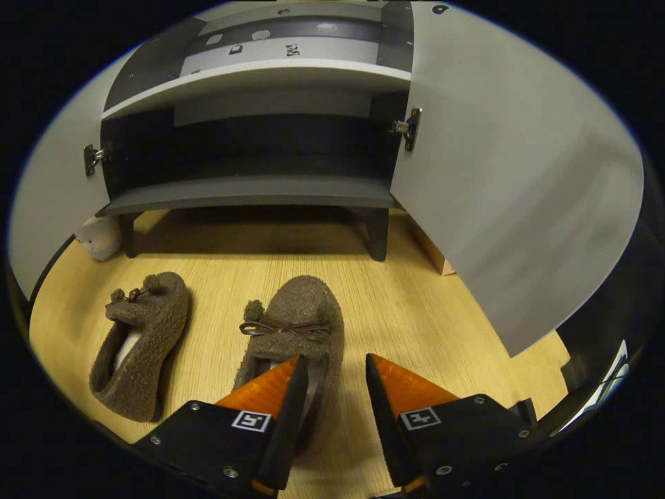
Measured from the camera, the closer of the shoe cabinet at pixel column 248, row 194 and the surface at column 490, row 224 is the surface at column 490, row 224.
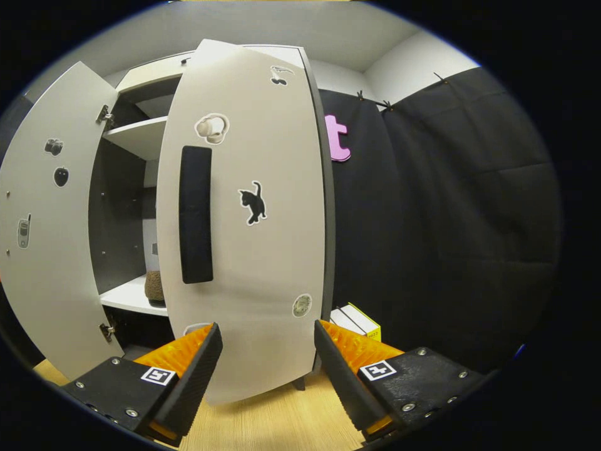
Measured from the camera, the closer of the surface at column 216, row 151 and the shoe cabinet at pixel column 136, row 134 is the surface at column 216, row 151.
